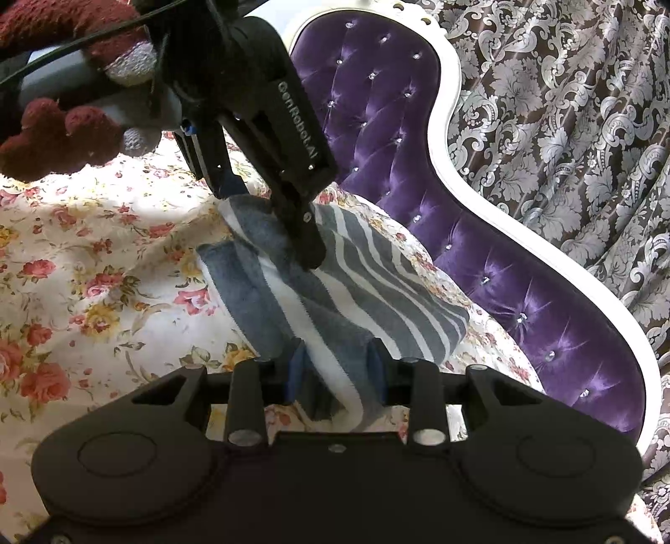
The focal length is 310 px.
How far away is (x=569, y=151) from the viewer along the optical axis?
462 millimetres

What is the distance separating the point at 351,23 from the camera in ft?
2.064

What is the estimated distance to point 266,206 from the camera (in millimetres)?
183

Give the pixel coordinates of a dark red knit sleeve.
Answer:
(63, 134)

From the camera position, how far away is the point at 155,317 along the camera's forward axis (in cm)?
15.6

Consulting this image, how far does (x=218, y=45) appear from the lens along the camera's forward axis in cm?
8.2

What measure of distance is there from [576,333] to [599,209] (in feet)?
0.812

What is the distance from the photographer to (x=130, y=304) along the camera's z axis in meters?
0.152

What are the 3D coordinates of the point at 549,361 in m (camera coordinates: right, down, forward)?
(0.350, 0.144, 0.424)

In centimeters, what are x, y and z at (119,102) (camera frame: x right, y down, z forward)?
(-8.5, -6.6, 8.4)

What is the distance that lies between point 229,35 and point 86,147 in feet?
0.245

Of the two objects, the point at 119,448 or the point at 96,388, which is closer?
the point at 119,448

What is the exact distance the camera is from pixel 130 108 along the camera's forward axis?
0.088m

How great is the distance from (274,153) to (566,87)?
25.90 inches

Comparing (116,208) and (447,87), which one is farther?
(447,87)

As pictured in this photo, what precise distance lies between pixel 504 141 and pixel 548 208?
0.669ft

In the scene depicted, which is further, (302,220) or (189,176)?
(189,176)

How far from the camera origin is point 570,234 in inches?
18.81
